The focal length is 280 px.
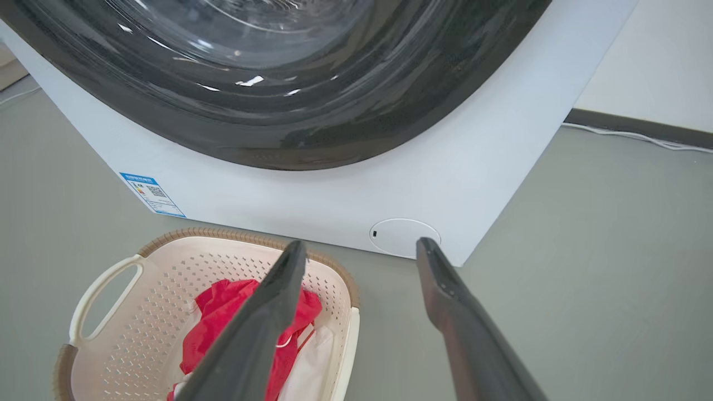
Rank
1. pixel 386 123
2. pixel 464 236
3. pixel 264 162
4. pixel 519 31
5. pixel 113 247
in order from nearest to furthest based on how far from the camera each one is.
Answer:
1. pixel 519 31
2. pixel 386 123
3. pixel 264 162
4. pixel 464 236
5. pixel 113 247

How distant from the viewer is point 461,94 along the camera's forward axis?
23.3 centimetres

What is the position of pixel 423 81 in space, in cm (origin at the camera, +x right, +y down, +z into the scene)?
(5.6, -12.0, 23.0)

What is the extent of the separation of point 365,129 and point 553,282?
1.533ft

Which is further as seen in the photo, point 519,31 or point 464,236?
point 464,236

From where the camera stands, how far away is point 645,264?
0.524m

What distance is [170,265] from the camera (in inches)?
15.30

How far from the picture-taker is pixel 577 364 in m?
0.413

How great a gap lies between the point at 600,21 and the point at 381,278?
418 millimetres

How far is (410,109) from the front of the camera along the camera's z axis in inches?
9.87

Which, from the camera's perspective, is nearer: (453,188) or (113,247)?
(453,188)

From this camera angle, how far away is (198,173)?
0.422 meters

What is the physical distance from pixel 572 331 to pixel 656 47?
759mm

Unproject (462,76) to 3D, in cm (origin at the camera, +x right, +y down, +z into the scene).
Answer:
(8.6, -12.0, 22.1)

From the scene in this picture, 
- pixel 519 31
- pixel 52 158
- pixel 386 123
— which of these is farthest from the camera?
pixel 52 158

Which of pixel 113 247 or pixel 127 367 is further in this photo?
pixel 113 247

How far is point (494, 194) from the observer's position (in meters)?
0.349

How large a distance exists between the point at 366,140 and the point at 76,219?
694mm

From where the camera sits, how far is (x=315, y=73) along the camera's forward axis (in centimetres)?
25.5

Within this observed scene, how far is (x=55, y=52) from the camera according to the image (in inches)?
10.11

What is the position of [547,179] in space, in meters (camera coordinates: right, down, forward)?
(0.469, -0.108, 0.665)

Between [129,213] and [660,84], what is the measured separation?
1.379 m

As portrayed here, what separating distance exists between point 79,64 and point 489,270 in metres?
0.638
